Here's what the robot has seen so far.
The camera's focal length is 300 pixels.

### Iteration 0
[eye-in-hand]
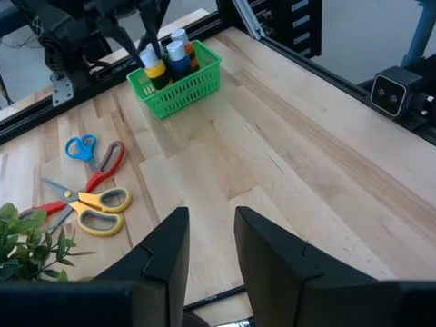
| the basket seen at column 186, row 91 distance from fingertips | 41.7 cm |

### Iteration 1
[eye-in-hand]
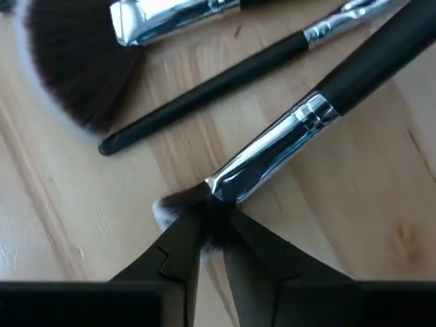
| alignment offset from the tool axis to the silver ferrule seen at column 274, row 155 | right: 1.6 cm, then up: 2.8 cm |
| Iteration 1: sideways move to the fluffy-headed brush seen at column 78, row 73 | left: 4.8 cm |
